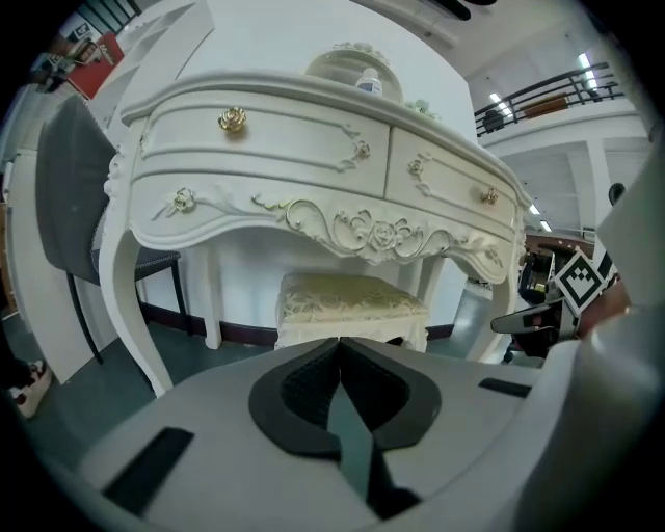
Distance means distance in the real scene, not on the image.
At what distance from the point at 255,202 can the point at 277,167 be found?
4.6 centimetres

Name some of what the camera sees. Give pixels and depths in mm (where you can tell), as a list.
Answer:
- grey chair (72, 197)
- padded patterned seat (353, 304): 307 mm
- white carved dressing table (311, 155): 158 mm
- bottle (370, 82)

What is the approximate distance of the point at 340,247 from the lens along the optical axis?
0.193 metres

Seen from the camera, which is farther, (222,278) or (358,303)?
(222,278)

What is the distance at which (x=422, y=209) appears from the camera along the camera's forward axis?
7.91 inches

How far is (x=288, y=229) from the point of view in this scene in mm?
175

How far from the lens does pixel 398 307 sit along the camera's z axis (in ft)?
1.076

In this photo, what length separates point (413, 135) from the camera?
17.8cm

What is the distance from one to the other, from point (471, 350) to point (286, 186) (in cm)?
127.8

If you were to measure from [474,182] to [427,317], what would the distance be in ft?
1.017

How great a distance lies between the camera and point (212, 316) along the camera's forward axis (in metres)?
0.484

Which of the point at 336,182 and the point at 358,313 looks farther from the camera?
the point at 358,313

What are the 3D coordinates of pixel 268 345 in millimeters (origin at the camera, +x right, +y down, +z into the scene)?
(-296, 359, 617)

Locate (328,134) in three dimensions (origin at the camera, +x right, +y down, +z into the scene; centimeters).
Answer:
(-0.8, -15.6, 15.7)

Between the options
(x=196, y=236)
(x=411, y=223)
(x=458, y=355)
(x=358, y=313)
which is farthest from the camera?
(x=458, y=355)

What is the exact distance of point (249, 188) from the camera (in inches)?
5.81

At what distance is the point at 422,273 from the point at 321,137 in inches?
27.22

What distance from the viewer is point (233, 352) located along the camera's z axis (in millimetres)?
529
